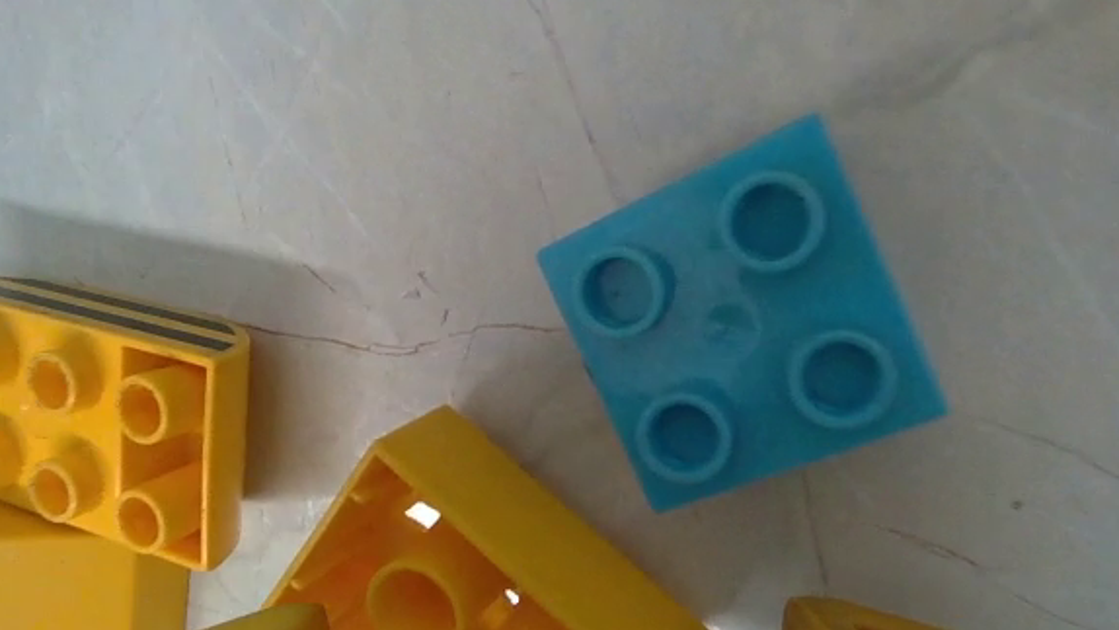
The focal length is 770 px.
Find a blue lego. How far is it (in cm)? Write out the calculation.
Position in the image: (737, 322)
Opposite edges: (598, 388), (882, 262)
Apparent size = √((882 − 598)² + (388 − 262)²) = 311 px
Physical size ≈ 3.0 cm
Depth = focal length × physical size / apparent size = 770 × 3.0 / 311 = 7.4 cm
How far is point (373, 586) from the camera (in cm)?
9.3
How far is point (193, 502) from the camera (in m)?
0.107
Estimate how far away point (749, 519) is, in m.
0.099
